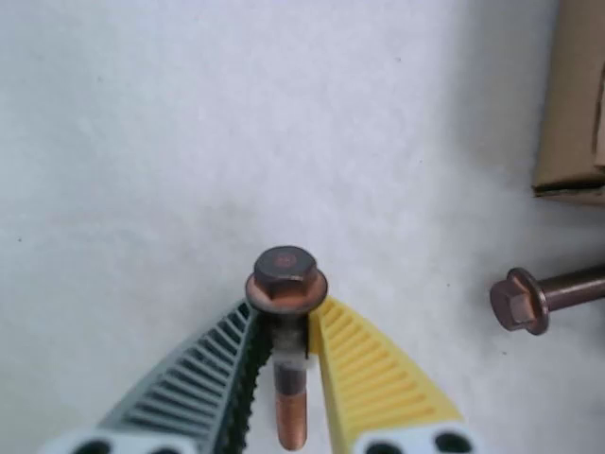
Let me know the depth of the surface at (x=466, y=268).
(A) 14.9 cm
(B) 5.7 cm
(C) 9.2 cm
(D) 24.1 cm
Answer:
A
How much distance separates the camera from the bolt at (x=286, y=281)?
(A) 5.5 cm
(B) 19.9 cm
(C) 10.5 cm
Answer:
C
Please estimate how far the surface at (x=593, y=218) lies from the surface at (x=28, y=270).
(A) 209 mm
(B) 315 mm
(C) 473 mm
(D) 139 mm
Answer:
A
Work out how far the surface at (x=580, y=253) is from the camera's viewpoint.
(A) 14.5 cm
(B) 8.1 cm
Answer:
A
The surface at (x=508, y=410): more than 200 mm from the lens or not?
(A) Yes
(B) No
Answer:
B
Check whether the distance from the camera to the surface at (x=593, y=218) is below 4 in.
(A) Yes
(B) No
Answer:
B
